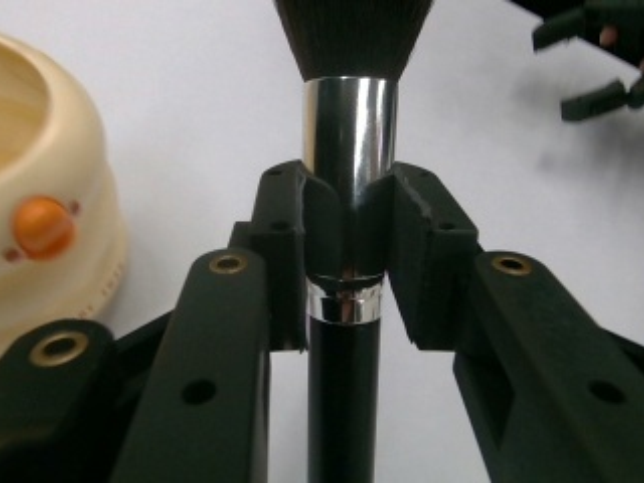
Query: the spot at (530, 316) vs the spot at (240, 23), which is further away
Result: spot at (240, 23)
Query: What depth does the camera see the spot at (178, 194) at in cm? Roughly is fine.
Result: 26
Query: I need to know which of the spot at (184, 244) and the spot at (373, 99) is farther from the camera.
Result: spot at (184, 244)
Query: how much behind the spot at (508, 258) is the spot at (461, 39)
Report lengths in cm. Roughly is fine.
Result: 35
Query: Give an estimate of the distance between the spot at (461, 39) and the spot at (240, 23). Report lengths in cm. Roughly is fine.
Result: 22
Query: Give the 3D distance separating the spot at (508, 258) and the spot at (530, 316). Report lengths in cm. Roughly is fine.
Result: 2
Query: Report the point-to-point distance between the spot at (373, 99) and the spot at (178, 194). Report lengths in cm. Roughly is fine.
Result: 18
